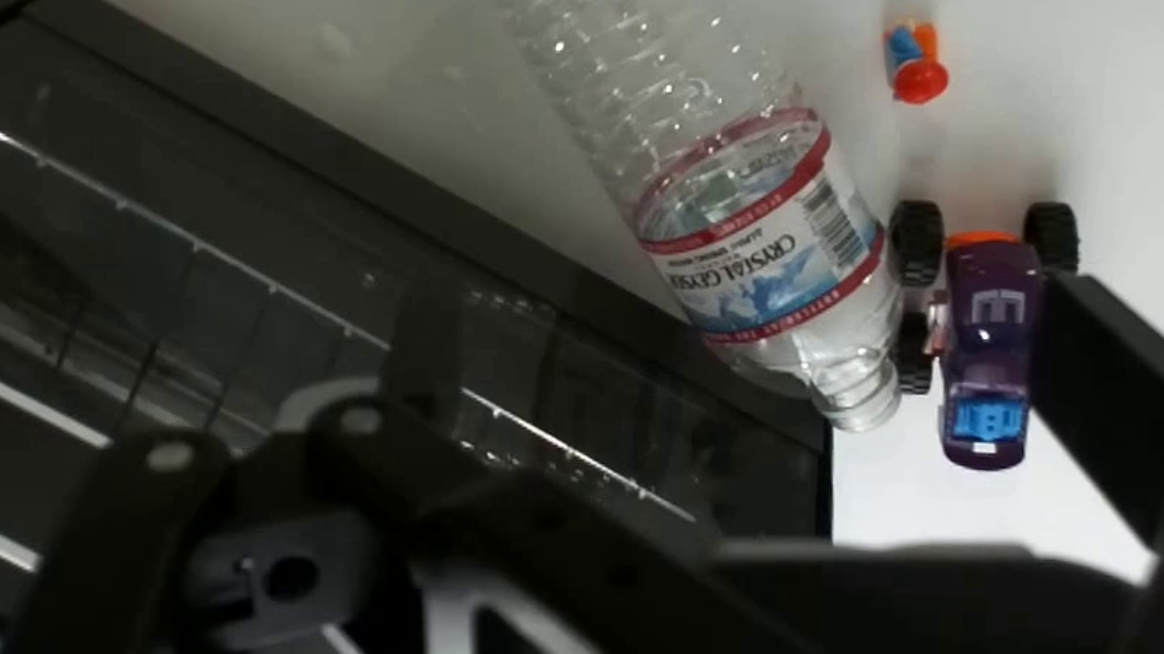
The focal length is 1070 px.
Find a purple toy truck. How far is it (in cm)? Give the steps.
Position in the image: (987, 342)
Edge pixels: (984, 232), (984, 469)
Size in pixels = 469 − 232 = 237 px
Physical size ≈ 7.3 cm
Depth = focal length × physical size / size in pixels = 1070 × 7.3 / 237 = 33.0 cm
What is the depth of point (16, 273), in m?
0.271
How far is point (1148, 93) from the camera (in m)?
0.321
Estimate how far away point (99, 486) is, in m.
0.103
